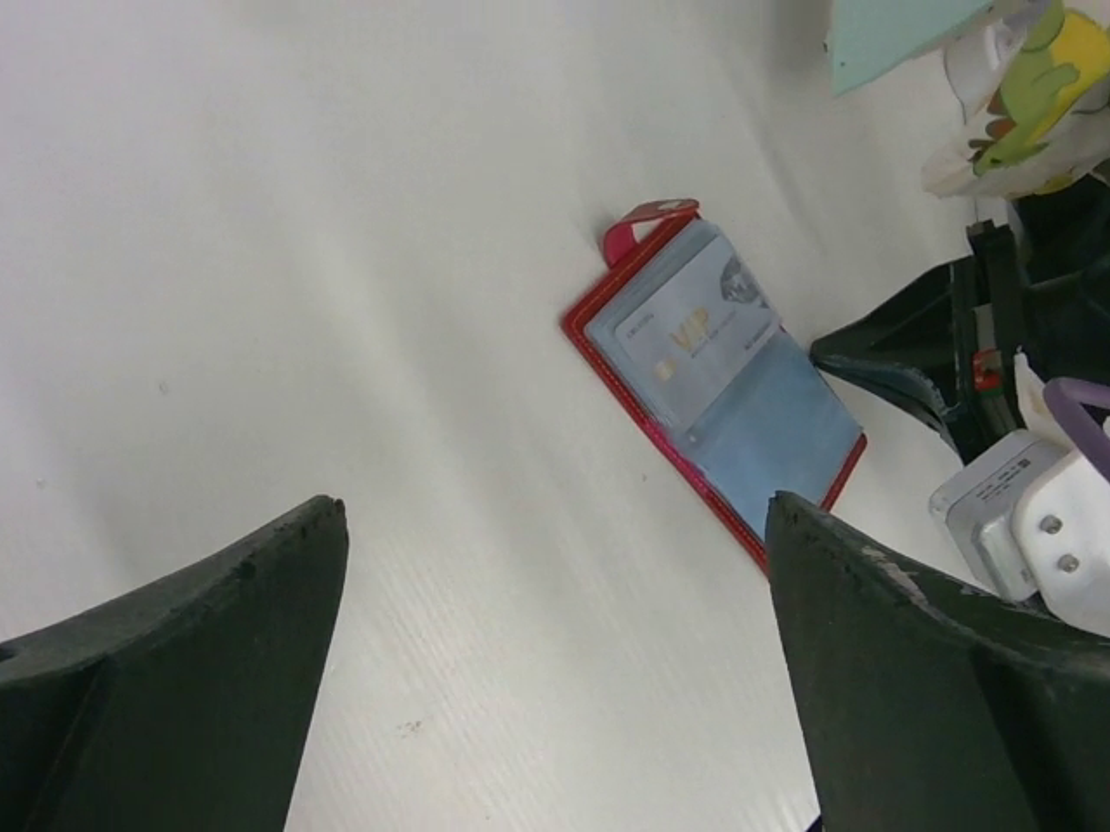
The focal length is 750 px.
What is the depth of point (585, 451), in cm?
31.0
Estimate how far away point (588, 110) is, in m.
0.35
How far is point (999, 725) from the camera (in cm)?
6.9
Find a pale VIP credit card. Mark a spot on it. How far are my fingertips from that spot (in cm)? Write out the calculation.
Where the fingertips would meet: pixel (553, 512), depth ≈ 14.9 cm
Pale VIP credit card: pixel (691, 337), depth ≈ 33.6 cm
Forward = object depth − fingertip depth = 33.6 − 14.9 = 18.7 cm
Right of the fingertips ≈ 5.9 cm
Down from the fingertips ≈ -5.5 cm
Straight-line distance = √(forward² + right² + down²) = √(18.7² + 5.9² + (-5.5)²) = 20.4 cm
